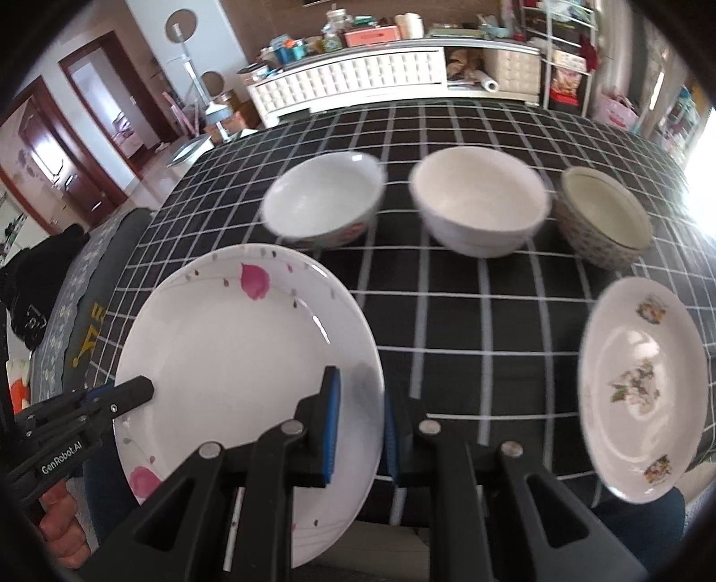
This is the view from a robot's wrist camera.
plain white bowl pixel ... (481, 202)
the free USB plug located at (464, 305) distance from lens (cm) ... Not in this picture.
the point at (405, 138) depth (cm) ... 32.7
viewer distance to the point at (200, 271) (cm) ... 15.5
